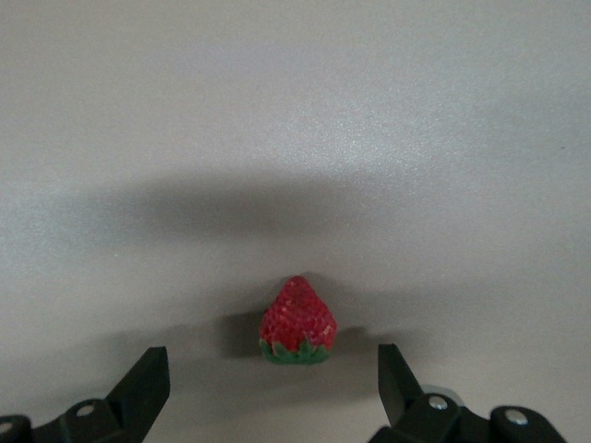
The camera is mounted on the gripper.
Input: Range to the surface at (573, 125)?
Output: 15.2 centimetres
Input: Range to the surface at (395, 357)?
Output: 13.6 centimetres
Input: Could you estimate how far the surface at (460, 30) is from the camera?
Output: 14.8 centimetres
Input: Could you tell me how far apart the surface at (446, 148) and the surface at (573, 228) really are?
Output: 6.8 centimetres
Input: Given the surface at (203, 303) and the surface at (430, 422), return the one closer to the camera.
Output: the surface at (430, 422)
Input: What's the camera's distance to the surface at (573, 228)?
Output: 15.6 centimetres
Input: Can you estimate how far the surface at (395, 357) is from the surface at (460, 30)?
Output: 13.6 centimetres
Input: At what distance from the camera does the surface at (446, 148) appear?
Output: 15.3 centimetres
